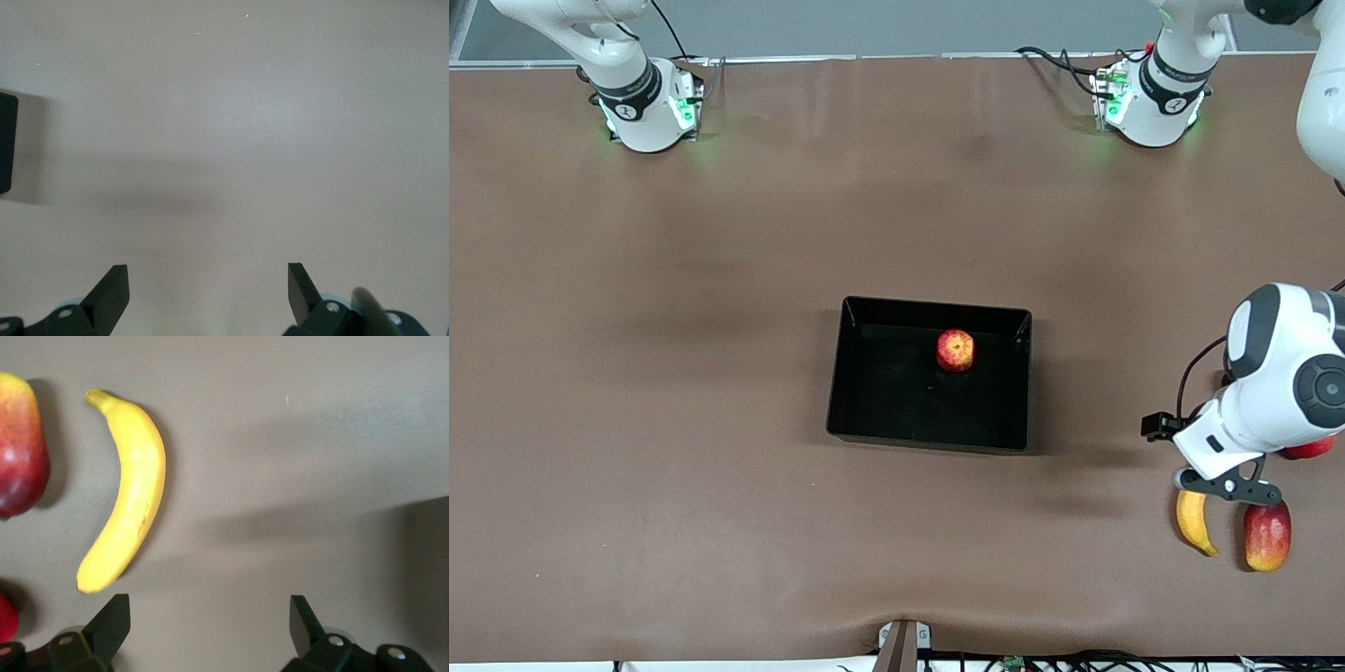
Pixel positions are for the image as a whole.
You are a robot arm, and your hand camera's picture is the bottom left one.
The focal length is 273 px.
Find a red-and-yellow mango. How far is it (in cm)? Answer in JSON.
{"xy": [19, 454], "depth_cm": 21.8}
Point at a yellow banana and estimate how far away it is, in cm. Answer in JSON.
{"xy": [129, 498], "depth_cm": 22.9}
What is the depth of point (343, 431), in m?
0.253
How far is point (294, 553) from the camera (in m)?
0.274
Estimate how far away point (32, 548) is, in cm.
27.9
